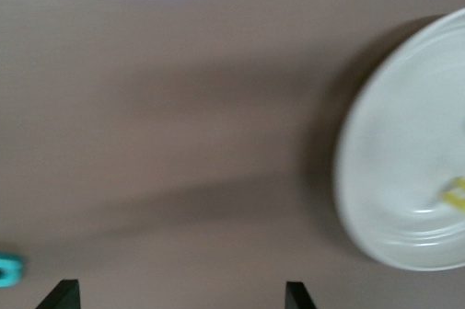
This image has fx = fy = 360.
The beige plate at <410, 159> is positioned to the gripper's right.
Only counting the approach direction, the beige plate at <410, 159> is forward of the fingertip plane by 0.107 m.
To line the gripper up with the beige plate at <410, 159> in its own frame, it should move 0.162 m to the right and 0.048 m up.
